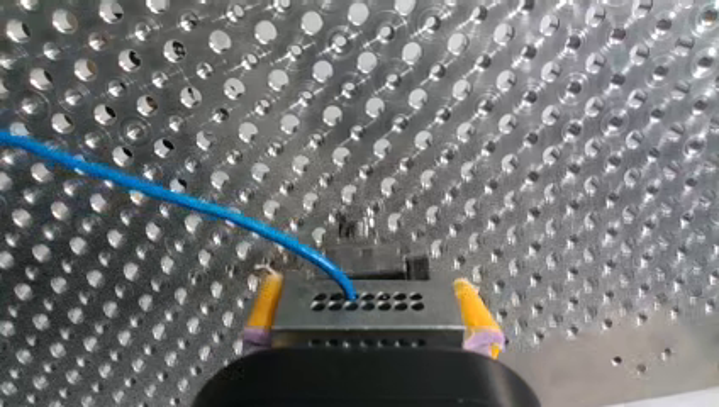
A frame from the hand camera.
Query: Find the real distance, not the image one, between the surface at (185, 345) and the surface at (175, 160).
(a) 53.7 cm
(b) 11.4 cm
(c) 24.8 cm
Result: b
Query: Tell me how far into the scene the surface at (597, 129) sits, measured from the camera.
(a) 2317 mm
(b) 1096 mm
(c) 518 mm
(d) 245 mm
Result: d
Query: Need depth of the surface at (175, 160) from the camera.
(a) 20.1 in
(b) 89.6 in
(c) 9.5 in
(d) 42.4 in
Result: c
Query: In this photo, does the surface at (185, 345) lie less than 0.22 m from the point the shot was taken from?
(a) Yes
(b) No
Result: b
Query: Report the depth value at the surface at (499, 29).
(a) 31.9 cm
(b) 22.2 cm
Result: b
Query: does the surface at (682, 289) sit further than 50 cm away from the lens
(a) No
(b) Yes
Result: a
